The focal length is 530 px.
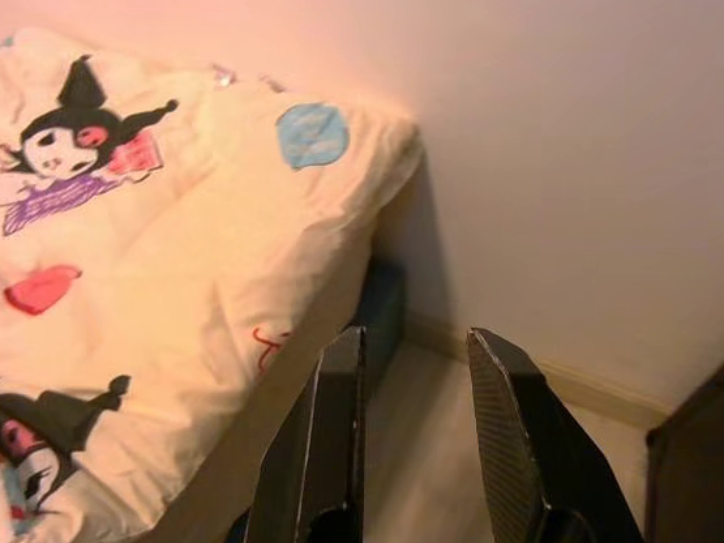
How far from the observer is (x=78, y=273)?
52.5 centimetres

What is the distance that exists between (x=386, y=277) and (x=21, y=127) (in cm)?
52.0

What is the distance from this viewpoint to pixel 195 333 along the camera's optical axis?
0.453m

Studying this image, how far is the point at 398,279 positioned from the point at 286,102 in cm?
32.5

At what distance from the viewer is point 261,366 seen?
1.516ft

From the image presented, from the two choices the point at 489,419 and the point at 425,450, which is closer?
the point at 489,419

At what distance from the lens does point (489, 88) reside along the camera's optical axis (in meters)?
0.558

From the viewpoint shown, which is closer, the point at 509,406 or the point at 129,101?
the point at 509,406

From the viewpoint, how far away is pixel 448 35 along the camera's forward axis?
0.539 m

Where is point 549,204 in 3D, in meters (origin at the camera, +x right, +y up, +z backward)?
(0.222, 0.079, -0.631)

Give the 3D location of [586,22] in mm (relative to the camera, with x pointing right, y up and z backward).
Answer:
(200, 221, -474)

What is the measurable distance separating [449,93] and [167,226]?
1.090 ft

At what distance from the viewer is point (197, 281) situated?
19.42 inches

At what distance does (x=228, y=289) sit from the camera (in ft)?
1.579

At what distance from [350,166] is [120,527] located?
1.284 feet

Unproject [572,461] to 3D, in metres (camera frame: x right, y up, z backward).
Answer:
(0.029, -0.026, -0.072)

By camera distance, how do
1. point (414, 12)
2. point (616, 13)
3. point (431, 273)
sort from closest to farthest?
1. point (616, 13)
2. point (414, 12)
3. point (431, 273)

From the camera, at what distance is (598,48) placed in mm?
486

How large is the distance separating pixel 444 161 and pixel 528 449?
0.607 metres

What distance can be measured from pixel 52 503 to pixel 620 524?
0.390 metres

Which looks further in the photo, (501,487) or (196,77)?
(196,77)

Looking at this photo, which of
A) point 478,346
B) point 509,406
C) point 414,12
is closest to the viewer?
point 509,406

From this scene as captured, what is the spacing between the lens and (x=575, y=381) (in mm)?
845
